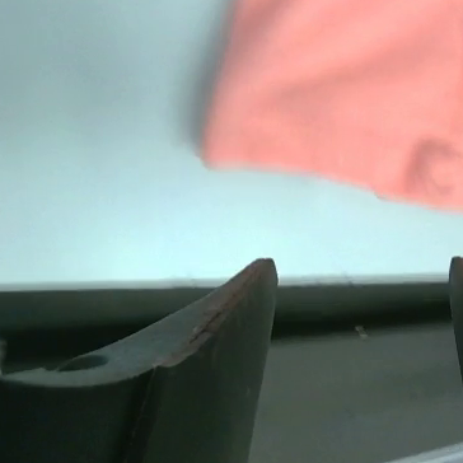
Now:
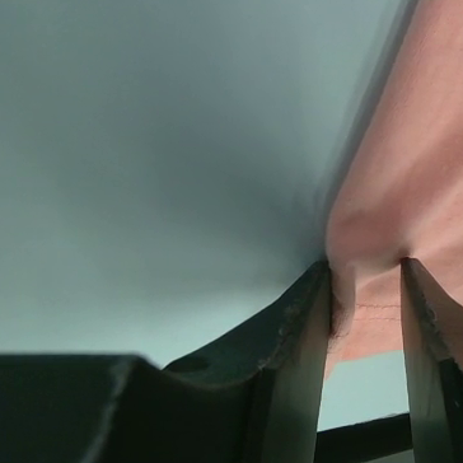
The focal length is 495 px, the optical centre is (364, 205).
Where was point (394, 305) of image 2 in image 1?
[295, 123]
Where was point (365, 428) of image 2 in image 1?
[295, 295]
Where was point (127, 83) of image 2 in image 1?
out of view
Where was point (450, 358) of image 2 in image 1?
on the gripper
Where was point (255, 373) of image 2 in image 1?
on the gripper
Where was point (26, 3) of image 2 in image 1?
out of view
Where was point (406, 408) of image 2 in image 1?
[331, 277]
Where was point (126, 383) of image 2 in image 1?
on the gripper
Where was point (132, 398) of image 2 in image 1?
on the gripper
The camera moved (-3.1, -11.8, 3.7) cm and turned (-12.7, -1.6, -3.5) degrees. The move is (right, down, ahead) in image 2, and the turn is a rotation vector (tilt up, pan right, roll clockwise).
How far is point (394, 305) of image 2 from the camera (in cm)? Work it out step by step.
Same point in image 1: (295, 123)
Lens distortion: small
Corrected for the turn = (295, 123) rotated by (12.7, 1.6, 3.5) degrees = (314, 0)
Disparity in y = 0 - 305 = -305 px
Pixels from centre = 0 - 205 = -205 px
Depth = (focal length × move down - pixels from centre × move ahead) / disparity = (495 × (-11.8) - (-205) × 3.7) / (-305) = (-5841 - (-758.5)) / (-305) = -5082.5 / (-305) = 16.7 cm
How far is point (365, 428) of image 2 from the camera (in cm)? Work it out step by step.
Same point in image 1: (295, 295)
Lens distortion: small
Corrected for the turn = (295, 295) rotated by (12.7, 1.6, 3.5) degrees = (308, 180)
Disparity in y = 180 - 428 = -248 px
Pixels from centre = 180 - 205 = -25 px
Depth = (focal length × move down - pixels from centre × move ahead) / disparity = (495 × (-11.8) - (-25) × 3.7) / (-248) = (-5841 - (-92.5)) / (-248) = -5748.5 / (-248) = 23.2 cm
